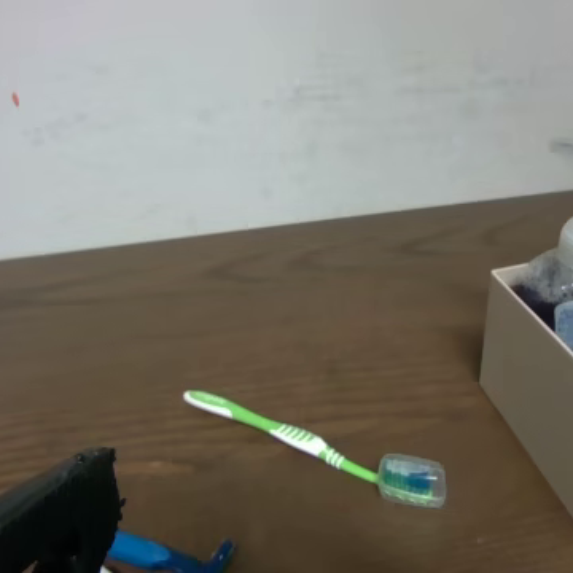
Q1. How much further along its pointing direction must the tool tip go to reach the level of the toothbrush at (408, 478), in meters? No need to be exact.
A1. 0.13 meters

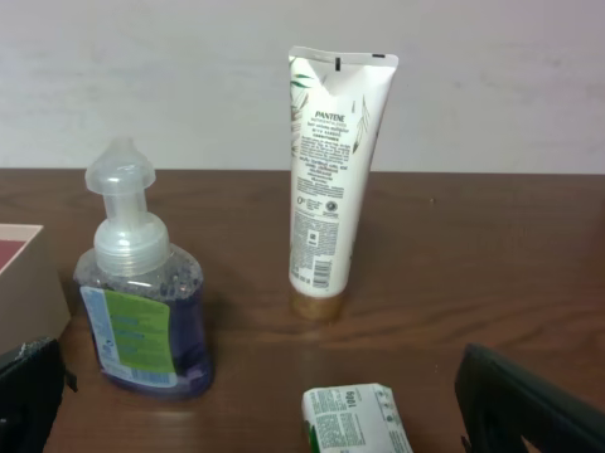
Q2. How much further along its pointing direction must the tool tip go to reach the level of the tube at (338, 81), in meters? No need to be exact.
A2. 0.20 meters

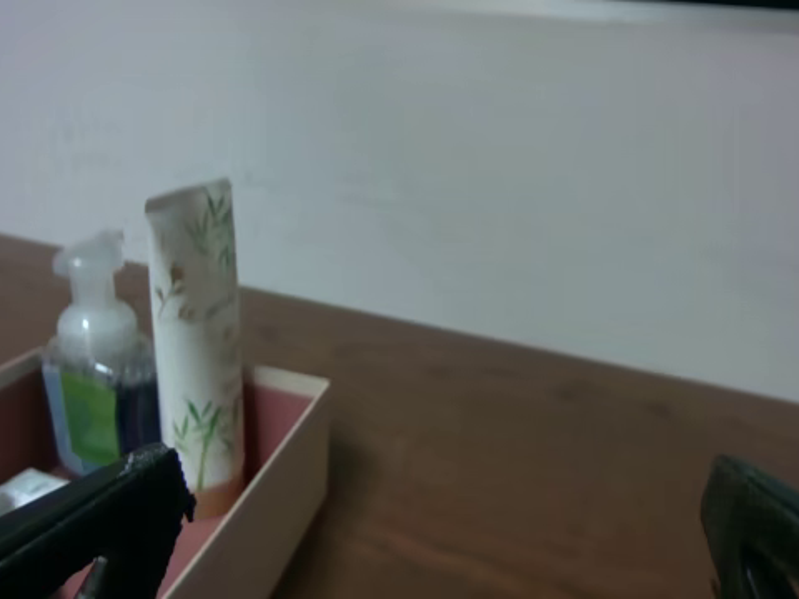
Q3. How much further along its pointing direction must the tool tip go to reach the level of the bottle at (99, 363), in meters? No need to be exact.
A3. 0.20 meters

